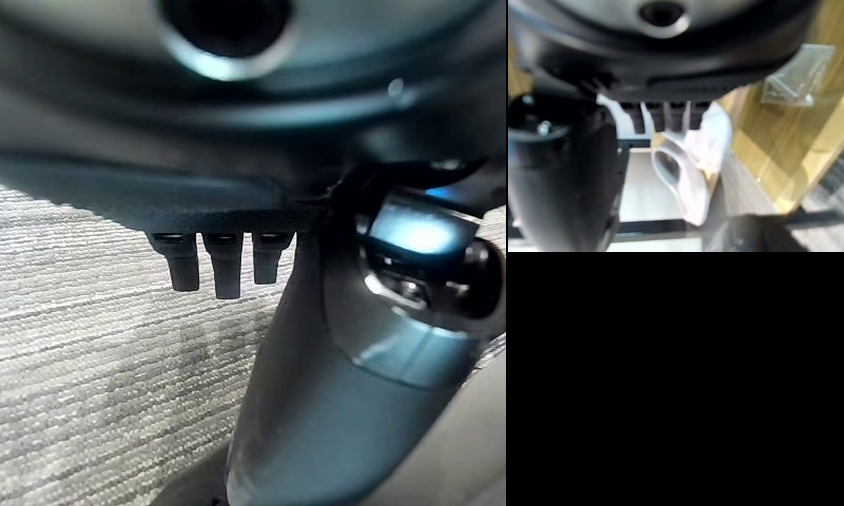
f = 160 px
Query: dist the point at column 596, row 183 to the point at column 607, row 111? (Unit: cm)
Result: Around 3.4 cm, point to point.
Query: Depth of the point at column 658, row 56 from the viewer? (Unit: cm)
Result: 5.0 cm.
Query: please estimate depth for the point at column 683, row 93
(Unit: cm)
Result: It's 7.0 cm away.
